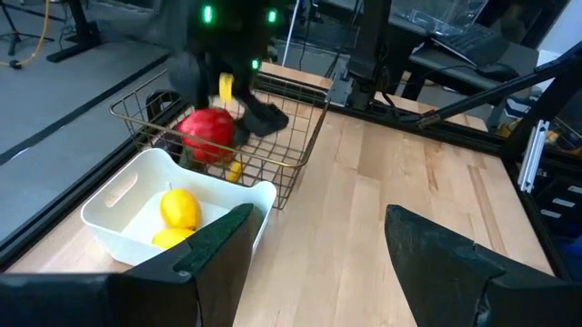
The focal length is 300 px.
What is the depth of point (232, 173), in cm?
49.5
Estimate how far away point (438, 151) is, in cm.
66.1
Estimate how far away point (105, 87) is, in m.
2.113
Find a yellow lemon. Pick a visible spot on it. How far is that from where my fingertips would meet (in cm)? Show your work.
Where the fingertips would meet: at (321, 217), depth ≈ 11.0 cm
Yellow lemon: at (178, 205), depth ≈ 38.2 cm
Ahead = object depth - fingertip depth = 38.2 - 11.0 = 27.2 cm
Right of the fingertips ≈ -16.0 cm
Down from the fingertips ≈ 3.2 cm
Straight-line distance = √(ahead² + right² + down²) = √(27.2² + (-16.0)² + 3.2²) = 31.7 cm
